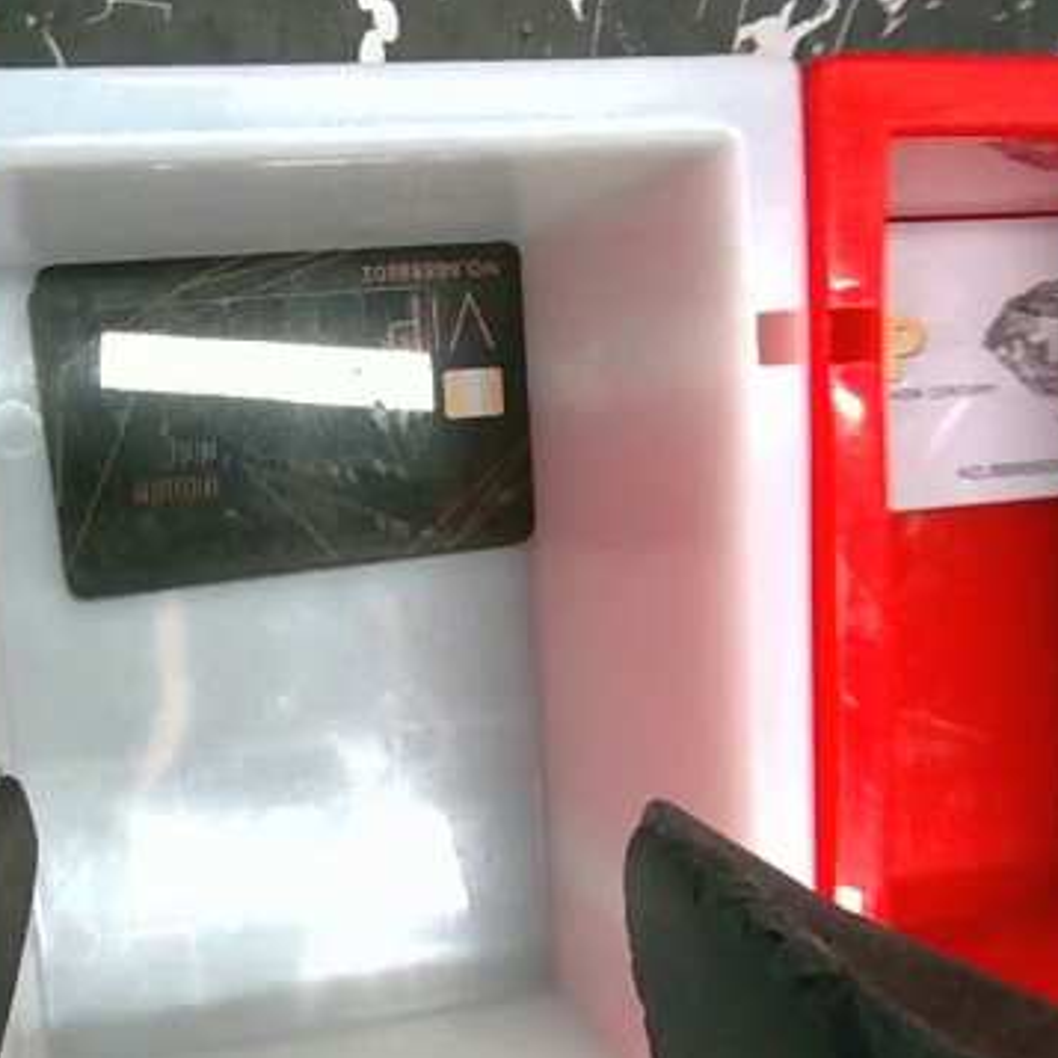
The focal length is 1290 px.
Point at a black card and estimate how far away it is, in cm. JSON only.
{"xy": [280, 389], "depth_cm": 22.4}
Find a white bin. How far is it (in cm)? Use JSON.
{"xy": [339, 760], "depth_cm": 24.0}
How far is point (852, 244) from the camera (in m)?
0.16
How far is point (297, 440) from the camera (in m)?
0.23
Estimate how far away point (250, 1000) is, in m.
0.24
